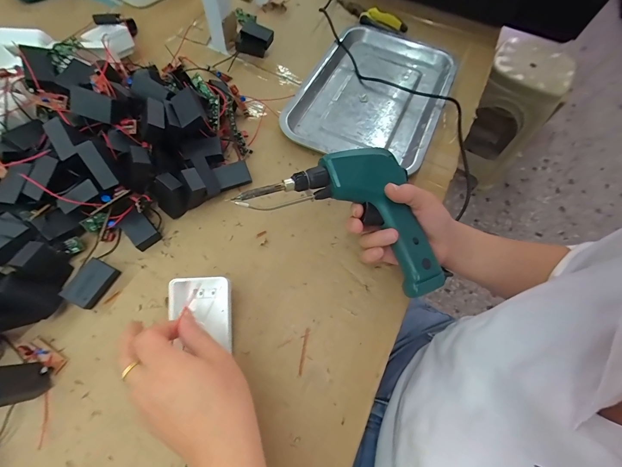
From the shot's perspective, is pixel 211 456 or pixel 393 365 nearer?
pixel 211 456

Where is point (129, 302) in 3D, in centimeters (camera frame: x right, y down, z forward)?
(-20.0, 7.6, 31.4)

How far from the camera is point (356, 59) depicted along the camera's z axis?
496mm

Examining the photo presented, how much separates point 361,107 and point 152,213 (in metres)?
0.34

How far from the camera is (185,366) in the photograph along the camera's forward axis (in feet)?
0.68

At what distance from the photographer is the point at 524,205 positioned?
1435 mm

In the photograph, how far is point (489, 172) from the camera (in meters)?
1.37

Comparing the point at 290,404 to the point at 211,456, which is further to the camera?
the point at 290,404

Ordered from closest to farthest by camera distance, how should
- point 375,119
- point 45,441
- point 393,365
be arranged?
point 45,441, point 393,365, point 375,119

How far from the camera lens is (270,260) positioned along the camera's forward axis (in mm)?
341

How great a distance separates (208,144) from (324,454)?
1.210 feet

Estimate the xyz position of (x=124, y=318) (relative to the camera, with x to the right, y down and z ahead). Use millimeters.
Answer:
(-200, 91, 307)

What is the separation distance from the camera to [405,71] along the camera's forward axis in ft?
1.64

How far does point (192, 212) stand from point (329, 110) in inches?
10.21

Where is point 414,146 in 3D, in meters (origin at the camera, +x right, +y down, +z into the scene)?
(0.150, -0.126, 0.414)

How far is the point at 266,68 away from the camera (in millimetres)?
490

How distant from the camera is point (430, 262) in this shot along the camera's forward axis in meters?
0.30

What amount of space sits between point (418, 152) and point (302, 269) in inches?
9.21

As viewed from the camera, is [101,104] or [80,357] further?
[101,104]

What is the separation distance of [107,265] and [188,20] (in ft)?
1.59

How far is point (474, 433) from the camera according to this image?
20.8 centimetres

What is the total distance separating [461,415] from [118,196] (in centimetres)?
39.4

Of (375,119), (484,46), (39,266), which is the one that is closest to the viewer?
(39,266)
